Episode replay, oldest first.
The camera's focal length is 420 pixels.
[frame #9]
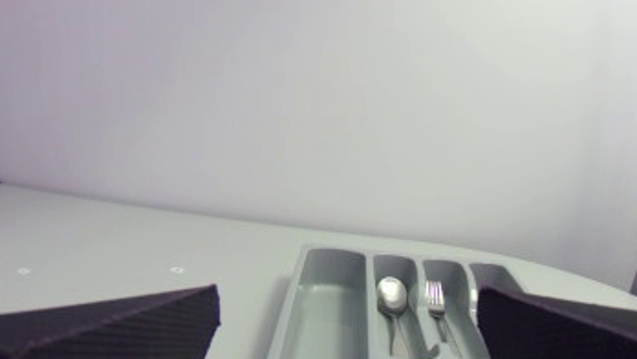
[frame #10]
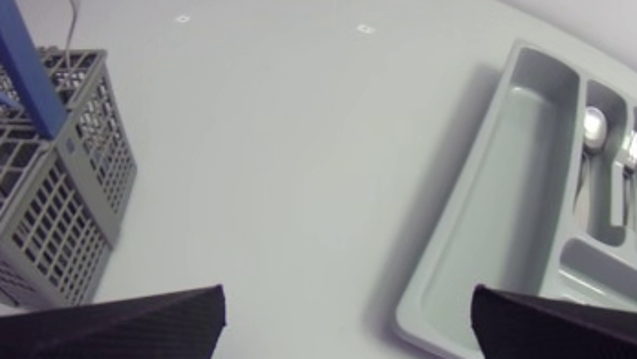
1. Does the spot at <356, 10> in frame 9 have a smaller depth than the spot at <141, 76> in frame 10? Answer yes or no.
no
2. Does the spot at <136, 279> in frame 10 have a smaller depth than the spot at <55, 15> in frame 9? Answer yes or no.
yes
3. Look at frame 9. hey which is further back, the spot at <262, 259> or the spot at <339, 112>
the spot at <339, 112>
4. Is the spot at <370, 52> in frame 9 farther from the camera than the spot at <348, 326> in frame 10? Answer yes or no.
yes
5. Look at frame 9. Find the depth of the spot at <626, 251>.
30.3 in
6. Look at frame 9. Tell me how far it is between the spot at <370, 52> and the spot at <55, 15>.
29.3 in
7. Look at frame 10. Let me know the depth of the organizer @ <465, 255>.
11.7 in
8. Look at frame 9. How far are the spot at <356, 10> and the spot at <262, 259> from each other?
18.9 in
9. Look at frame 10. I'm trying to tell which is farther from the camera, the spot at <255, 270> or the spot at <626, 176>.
the spot at <626, 176>
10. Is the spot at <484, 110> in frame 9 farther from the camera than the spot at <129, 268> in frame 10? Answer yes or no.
yes
